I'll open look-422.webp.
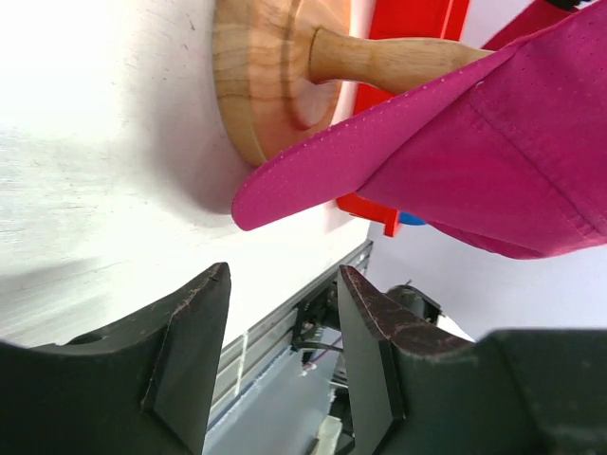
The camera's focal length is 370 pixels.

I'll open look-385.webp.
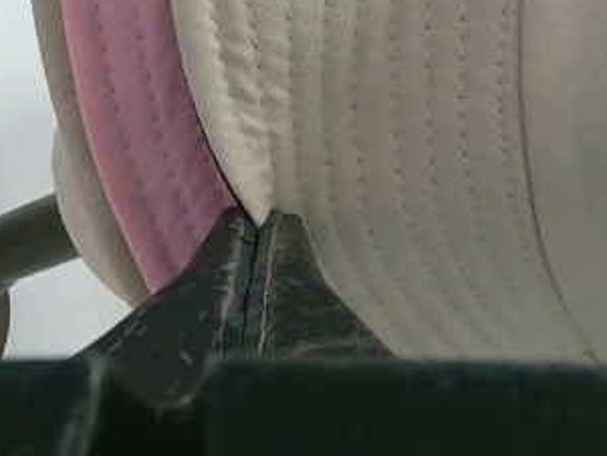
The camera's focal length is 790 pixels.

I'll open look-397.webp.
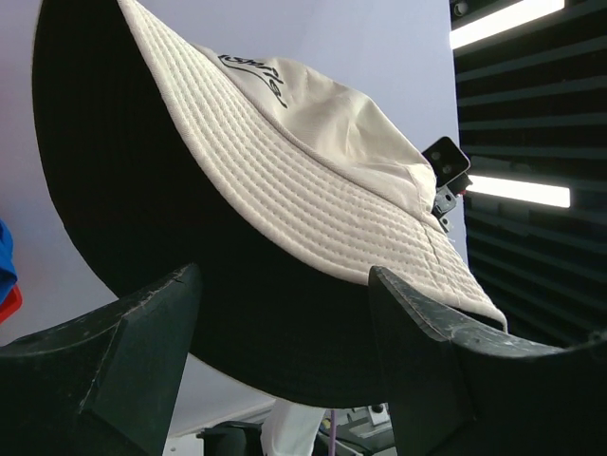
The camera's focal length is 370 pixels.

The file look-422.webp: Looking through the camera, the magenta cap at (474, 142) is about 152 millimetres away.
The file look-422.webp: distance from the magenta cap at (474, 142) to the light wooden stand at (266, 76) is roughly 109 millimetres
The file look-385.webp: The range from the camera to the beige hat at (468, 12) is 143 millimetres.
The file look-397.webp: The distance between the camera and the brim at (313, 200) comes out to 164 millimetres.
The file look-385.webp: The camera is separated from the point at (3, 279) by 360 millimetres.
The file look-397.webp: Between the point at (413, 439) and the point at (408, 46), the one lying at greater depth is the point at (408, 46).
